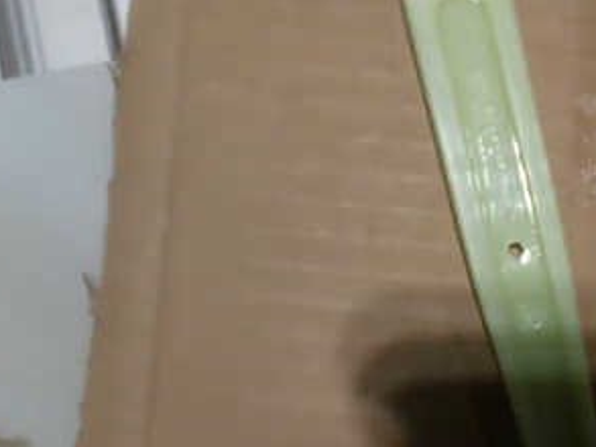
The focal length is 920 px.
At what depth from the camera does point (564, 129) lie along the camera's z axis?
21.1cm

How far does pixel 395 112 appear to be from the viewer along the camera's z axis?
0.221 metres

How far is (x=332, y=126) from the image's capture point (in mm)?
222

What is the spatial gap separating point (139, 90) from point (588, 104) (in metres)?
0.106

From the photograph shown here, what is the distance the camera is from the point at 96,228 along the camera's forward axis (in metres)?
0.225

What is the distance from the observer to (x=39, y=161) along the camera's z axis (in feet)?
0.746

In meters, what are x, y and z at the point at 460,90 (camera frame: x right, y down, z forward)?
(0.037, -0.031, 0.210)

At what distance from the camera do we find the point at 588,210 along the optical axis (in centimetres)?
21.0

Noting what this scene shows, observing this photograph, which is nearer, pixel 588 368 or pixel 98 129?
pixel 588 368

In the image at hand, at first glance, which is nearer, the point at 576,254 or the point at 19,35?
the point at 576,254

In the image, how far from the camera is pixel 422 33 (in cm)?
21.2

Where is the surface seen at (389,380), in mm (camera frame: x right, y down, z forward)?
(21, 37, 215)

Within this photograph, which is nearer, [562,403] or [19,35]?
[562,403]

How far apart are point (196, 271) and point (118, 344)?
2.5 cm

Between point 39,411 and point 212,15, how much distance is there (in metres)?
0.102

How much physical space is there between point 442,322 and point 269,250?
0.044 metres

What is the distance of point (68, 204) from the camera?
0.742 feet

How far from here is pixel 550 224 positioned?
8.10 inches

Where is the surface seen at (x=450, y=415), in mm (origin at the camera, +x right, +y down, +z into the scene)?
(36, 45, 213)

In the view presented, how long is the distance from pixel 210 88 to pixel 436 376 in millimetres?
87
